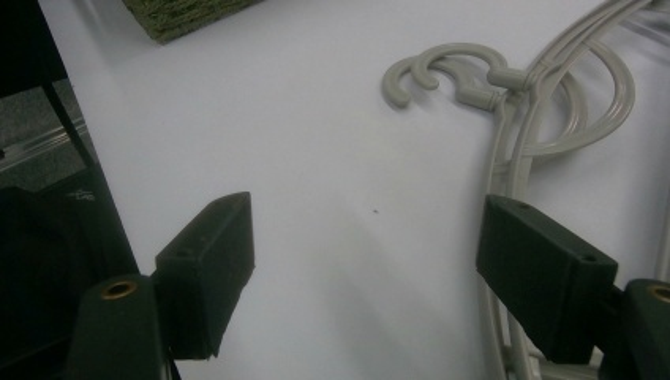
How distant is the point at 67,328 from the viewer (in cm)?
22.3

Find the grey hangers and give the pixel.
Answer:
(506, 102)

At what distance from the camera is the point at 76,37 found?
1.048ft

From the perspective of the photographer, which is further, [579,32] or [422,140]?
[579,32]

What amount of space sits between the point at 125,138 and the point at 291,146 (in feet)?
0.405

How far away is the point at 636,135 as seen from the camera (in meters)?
0.218

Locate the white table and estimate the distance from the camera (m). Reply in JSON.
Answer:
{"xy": [316, 143], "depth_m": 0.232}

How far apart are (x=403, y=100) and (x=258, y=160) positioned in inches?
4.28

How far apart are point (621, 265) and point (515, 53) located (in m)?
0.174

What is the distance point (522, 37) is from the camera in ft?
0.915

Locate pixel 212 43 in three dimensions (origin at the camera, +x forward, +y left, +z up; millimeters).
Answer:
(302, 108, 129)

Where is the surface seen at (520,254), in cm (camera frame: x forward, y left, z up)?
(8.4, -4.6, -1.6)

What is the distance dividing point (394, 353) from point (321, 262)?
58 millimetres

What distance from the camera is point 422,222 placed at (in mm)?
195

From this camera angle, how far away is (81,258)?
0.254 metres

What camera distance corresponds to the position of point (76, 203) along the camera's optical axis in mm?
300

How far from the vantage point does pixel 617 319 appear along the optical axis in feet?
0.215

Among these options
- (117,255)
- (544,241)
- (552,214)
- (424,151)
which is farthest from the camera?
(117,255)

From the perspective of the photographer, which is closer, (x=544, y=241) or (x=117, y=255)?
(x=544, y=241)
